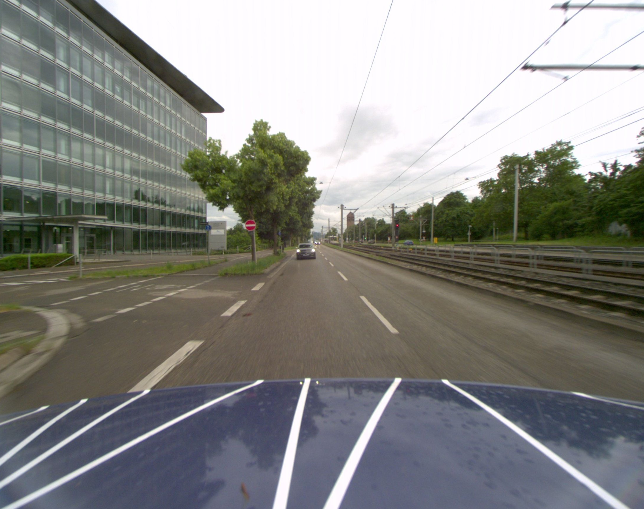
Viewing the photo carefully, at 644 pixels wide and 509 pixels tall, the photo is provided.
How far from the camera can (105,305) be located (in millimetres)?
7639

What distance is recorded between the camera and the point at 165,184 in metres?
44.6

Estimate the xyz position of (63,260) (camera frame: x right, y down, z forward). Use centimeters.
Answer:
(-2031, 51, 1995)

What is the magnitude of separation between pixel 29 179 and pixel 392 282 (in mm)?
37209

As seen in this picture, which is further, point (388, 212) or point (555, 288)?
point (388, 212)

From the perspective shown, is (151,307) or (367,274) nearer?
(151,307)

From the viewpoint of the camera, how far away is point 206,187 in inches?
606

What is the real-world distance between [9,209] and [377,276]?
35.8 metres

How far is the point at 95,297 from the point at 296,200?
16.7 m

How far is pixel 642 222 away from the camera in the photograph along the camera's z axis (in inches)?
878

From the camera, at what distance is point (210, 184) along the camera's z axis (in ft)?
45.5

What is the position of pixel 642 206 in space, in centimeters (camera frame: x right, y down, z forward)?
(2464, -372, 2189)

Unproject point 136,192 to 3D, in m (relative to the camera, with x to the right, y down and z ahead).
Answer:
(-32.86, -10.80, 45.01)

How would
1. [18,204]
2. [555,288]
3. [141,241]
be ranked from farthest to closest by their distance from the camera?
1. [141,241]
2. [18,204]
3. [555,288]

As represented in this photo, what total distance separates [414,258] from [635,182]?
63.6 feet

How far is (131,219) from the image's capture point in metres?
37.8

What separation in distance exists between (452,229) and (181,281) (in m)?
81.2

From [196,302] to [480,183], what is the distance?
5998 cm

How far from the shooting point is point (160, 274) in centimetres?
1418

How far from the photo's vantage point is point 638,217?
23.0 meters

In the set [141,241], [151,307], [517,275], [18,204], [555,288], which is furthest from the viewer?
[141,241]

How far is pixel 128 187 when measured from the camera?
37541 mm

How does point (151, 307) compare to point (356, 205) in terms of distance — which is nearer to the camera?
point (151, 307)
